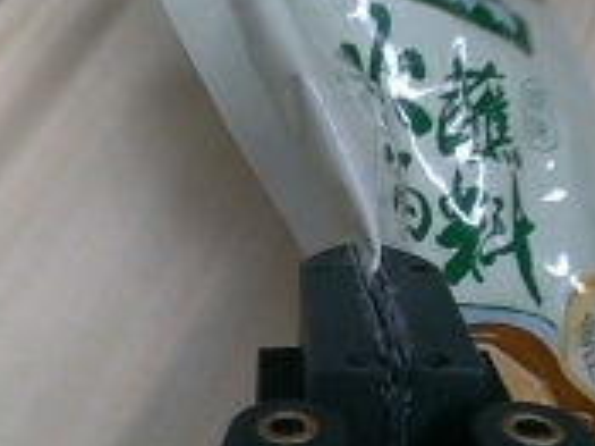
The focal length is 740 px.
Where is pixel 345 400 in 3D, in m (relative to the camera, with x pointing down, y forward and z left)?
(0.019, 0.079, -0.005)

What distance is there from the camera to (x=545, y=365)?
0.115 m

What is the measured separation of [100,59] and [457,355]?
13.5 centimetres

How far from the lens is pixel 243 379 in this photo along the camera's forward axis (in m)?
0.146

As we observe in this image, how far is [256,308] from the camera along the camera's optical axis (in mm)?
155

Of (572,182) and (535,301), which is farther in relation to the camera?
(572,182)

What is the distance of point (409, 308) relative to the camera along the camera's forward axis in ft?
0.300

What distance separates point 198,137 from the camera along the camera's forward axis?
0.176m

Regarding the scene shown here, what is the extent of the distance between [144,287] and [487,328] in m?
0.074

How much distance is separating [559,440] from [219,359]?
8.9 cm

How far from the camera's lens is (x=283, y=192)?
124mm

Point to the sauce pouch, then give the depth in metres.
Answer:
[436,124], 0.137 metres

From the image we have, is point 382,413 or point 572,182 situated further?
point 572,182

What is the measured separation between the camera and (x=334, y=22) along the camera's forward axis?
132 mm

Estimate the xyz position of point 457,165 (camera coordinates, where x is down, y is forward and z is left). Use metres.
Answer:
(-0.010, 0.134, -0.029)

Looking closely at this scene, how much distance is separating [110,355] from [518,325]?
0.079 m

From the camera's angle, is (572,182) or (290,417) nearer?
(290,417)

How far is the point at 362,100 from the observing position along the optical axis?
12.7 centimetres
